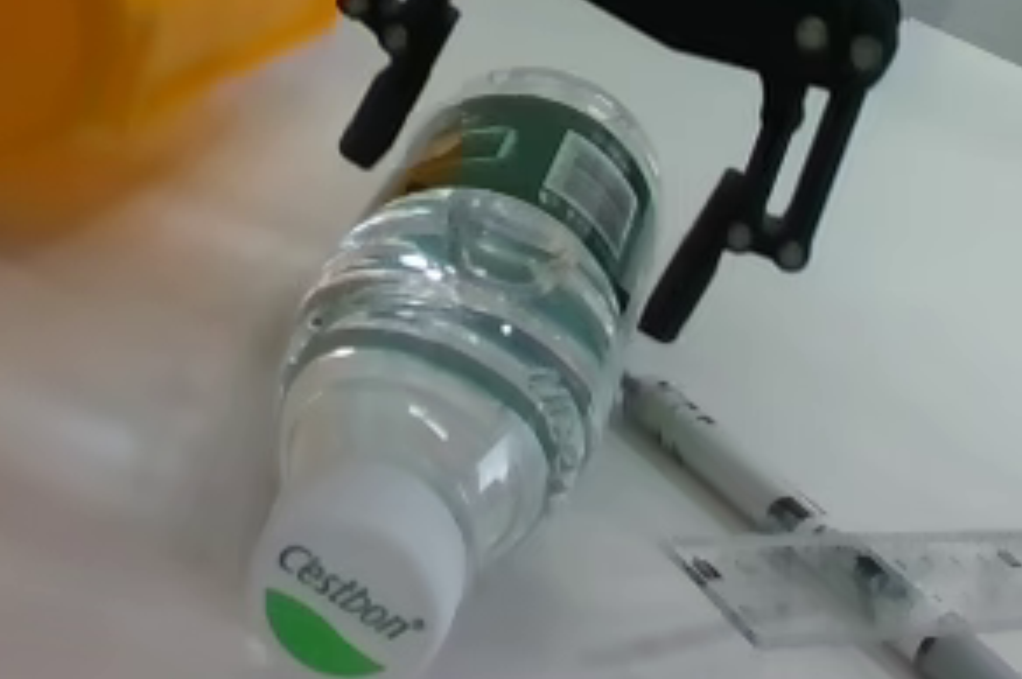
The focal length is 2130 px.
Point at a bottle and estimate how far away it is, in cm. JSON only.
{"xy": [453, 362], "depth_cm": 35.8}
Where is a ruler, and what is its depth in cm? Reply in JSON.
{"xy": [789, 589], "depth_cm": 42.5}
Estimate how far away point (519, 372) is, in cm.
36.5
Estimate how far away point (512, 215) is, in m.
0.396
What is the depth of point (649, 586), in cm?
40.9
